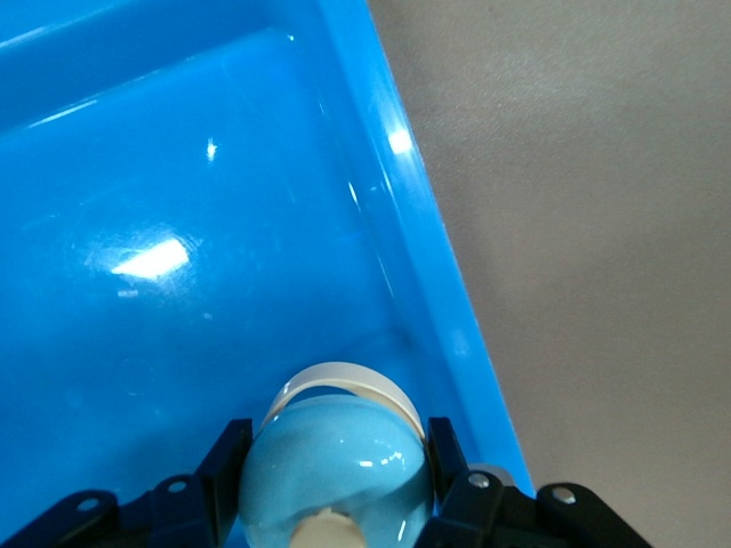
the wall @ (410, 230) depth from viewpoint (centimeters): 14.9
the wall @ (410, 230) / the bell @ (336, 467) distance (centimeters): 7.7
3D distance between the spot at pixel (296, 387) and the spot at pixel (623, 393) (centimeters): 14.3
the bell @ (336, 467) depth value (centimeters): 11.9
depth to the spot at pixel (202, 530) (centimeters): 8.9
estimated 3D distance, the spot at pixel (585, 234) to the spot at pixel (202, 530) (centimeters): 16.9
